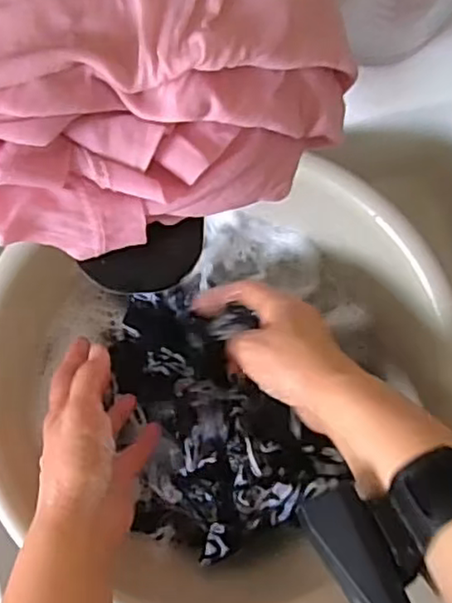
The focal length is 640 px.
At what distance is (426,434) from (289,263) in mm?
215

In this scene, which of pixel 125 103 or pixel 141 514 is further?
pixel 141 514

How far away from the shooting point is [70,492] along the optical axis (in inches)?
13.82

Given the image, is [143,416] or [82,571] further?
[143,416]

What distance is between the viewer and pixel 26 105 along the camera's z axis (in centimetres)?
18.1

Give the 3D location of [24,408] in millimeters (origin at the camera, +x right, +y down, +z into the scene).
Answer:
(-153, 81, 473)

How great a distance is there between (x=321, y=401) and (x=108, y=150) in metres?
0.224

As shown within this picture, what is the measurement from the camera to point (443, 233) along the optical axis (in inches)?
21.98

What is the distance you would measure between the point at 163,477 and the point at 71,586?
0.566 feet

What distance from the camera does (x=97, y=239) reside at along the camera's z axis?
0.213 m

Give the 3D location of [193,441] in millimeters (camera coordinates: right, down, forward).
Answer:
(-26, 111, 504)

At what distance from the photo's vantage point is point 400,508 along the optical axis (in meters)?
0.327

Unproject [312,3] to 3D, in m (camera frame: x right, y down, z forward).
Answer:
(0.026, -0.093, 0.212)

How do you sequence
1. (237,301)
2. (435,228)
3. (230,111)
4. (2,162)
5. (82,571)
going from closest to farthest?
1. (2,162)
2. (230,111)
3. (82,571)
4. (237,301)
5. (435,228)

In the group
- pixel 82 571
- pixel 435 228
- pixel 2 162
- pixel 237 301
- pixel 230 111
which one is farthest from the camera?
pixel 435 228

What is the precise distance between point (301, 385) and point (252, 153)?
0.646 ft

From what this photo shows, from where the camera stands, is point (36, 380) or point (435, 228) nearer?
point (36, 380)

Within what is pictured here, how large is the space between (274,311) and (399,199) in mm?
206

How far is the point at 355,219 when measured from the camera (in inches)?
17.94

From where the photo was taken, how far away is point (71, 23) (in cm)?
18.6

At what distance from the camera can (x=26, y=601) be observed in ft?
1.022

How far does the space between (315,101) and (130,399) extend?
0.316 meters

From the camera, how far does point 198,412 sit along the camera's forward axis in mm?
516
